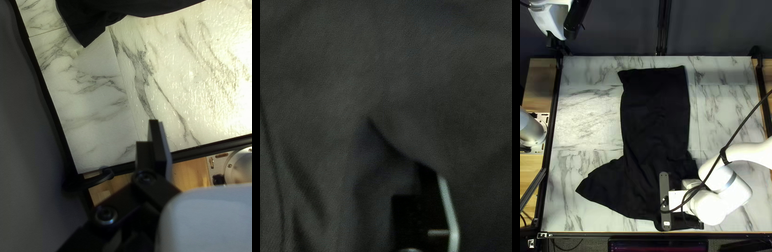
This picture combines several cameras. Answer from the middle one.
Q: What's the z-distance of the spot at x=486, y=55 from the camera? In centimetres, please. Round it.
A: Somewhere near 17 cm.
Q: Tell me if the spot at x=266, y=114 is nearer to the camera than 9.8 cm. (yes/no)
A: No
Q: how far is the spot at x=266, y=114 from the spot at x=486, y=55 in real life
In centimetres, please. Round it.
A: My estimate is 8 cm.
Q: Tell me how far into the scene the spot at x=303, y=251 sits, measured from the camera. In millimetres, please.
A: The spot at x=303, y=251 sits about 161 mm away.
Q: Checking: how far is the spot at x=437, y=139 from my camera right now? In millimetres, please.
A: Estimated at 171 mm.
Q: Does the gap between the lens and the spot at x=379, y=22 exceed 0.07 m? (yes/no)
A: Yes
